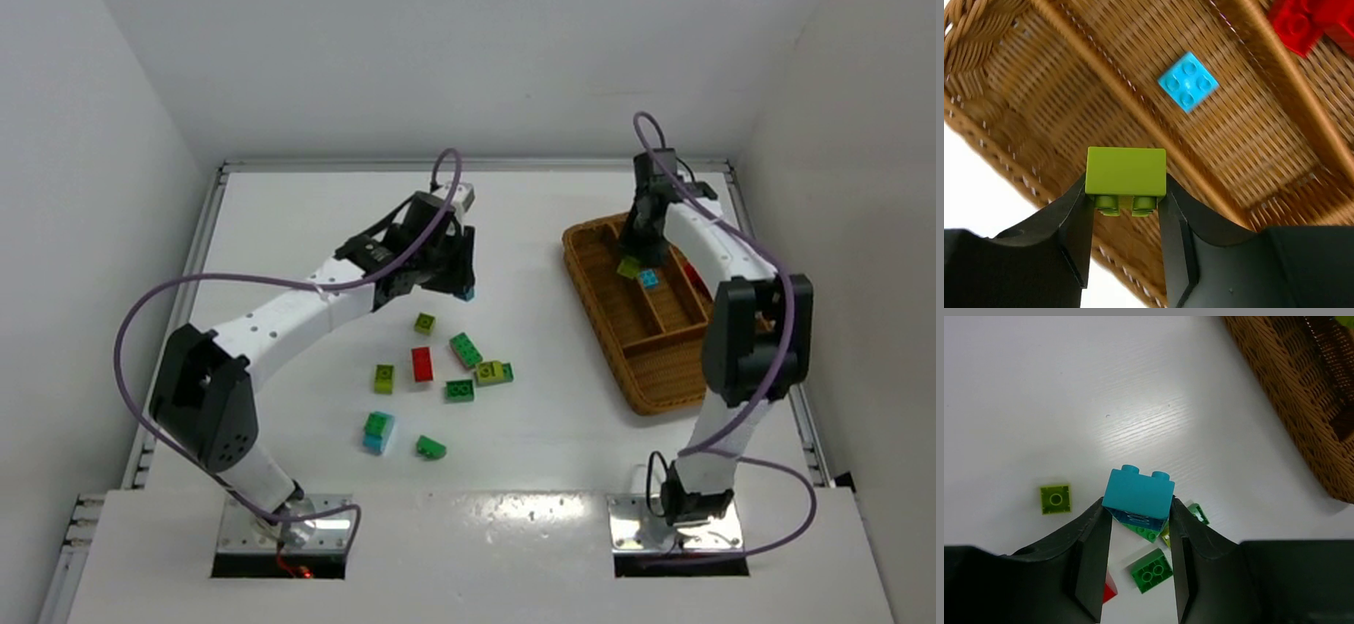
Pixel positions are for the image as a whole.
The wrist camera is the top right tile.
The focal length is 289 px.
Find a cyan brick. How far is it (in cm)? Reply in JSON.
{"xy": [1188, 81], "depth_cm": 20.7}
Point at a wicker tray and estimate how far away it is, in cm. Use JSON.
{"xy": [988, 81], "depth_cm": 23.2}
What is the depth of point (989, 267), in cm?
4.2
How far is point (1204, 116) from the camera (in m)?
0.24
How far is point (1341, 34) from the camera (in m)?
0.18
